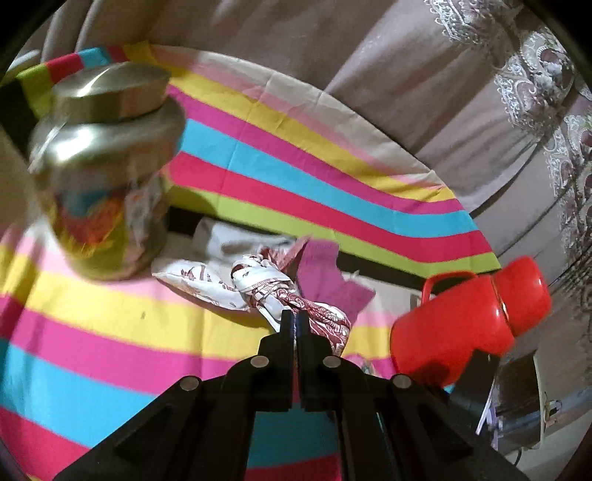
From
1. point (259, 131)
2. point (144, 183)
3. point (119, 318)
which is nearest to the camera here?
point (144, 183)

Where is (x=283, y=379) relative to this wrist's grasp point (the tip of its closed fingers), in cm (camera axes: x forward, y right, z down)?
(-5.7, -0.3, 1.1)

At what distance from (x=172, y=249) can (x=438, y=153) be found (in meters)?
0.622

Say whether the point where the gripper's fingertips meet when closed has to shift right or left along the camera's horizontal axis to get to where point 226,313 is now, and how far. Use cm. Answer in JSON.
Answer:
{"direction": "left", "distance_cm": 6.5}

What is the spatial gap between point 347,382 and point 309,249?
0.671 feet

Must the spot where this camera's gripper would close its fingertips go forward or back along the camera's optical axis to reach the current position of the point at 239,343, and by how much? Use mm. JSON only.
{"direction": "forward", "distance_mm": 72}

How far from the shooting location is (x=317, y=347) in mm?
92

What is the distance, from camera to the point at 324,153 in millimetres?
441

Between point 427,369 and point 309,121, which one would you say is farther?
point 309,121

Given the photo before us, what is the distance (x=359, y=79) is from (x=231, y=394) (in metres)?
0.485

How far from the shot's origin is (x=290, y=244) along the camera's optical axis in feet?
0.884

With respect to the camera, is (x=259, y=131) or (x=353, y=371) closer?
(x=353, y=371)

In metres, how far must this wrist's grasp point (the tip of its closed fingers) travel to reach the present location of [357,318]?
0.189

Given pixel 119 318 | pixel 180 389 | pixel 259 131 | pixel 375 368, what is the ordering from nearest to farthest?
pixel 180 389 → pixel 119 318 → pixel 375 368 → pixel 259 131

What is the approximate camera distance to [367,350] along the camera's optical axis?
10.45 inches

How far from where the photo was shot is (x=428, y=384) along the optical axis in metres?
0.219

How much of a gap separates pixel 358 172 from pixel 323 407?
0.500m

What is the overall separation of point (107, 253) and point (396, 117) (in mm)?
541

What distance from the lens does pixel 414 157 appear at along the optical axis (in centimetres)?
47.6

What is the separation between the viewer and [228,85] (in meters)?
0.313

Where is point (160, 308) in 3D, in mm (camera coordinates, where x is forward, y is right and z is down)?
(183, -123, 52)

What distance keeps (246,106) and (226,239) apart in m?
0.280

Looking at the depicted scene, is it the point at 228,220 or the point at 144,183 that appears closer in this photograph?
the point at 144,183

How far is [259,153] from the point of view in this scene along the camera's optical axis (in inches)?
15.26

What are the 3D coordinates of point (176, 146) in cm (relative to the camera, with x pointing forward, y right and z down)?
(13.7, -8.4, -7.8)

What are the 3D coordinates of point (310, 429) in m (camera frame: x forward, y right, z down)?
(0.175, 0.018, 0.175)

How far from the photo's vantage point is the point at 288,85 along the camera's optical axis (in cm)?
33.1
